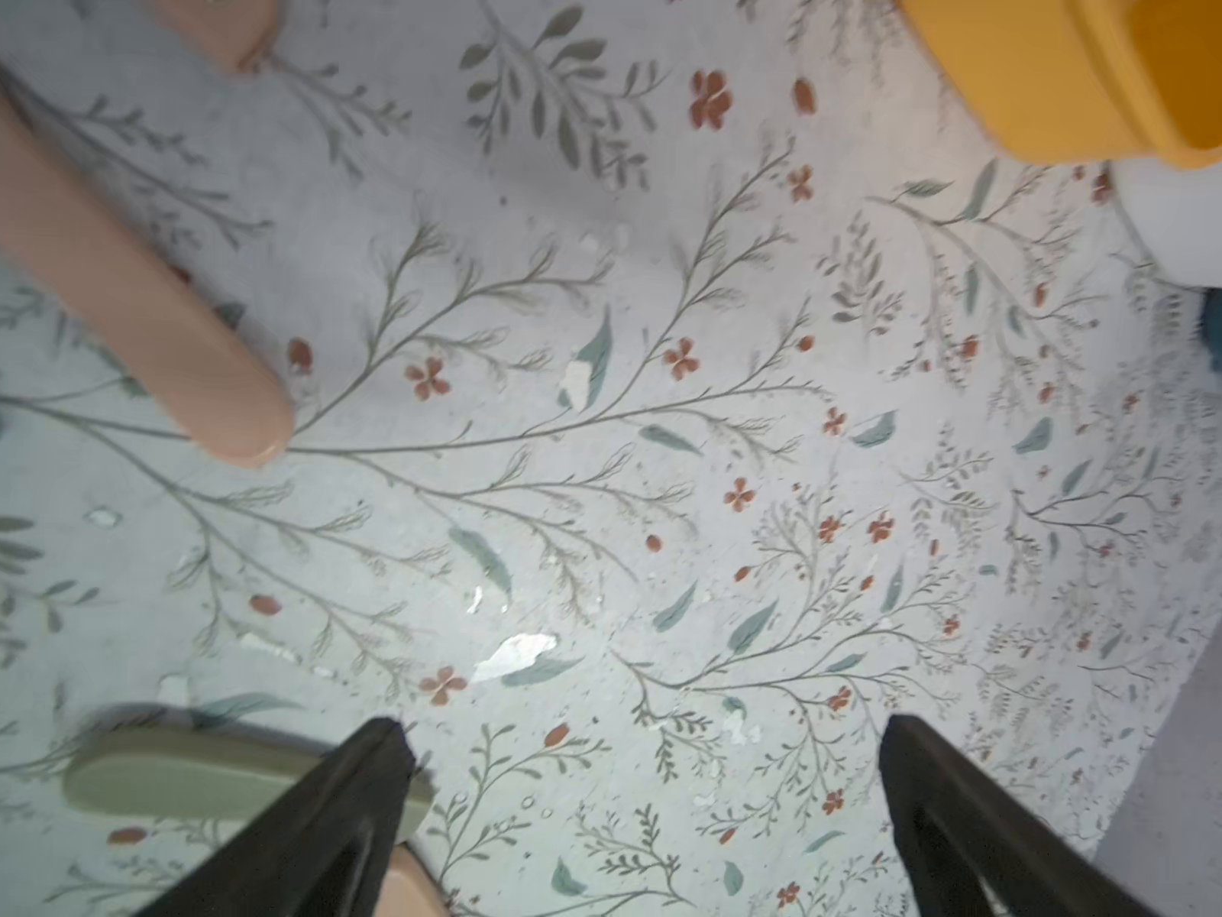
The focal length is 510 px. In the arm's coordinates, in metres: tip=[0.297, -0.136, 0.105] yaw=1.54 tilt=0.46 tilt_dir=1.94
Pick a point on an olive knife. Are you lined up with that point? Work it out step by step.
Olive knife: at (198, 782)
Spot straight below the gripper: (541, 531)
Gap right in the image ≈ -0.107 m
Gap up in the image ≈ -0.056 m
Image right, in the arm's axes = (cos(yaw), sin(yaw)) = (cos(1.54), sin(1.54)) = (0.031, 1.000)
Image up, in the arm's axes = (-sin(yaw), cos(yaw)) = (-1.000, 0.031)
Move = gap right × image right + gap up × image up = -0.107 × (0.031, 1.000) + (-0.056) × (-1.000, 0.031) = (0.053, -0.109) m
Goal = tip + move = (0.297, -0.136) + (0.053, -0.109) = (0.350, -0.245) m
Length of the move = √(0.053² + (-0.109)²) = 0.121 m
Lined up (within 0.02 m)? 0.121 ≥ 0.02, so no
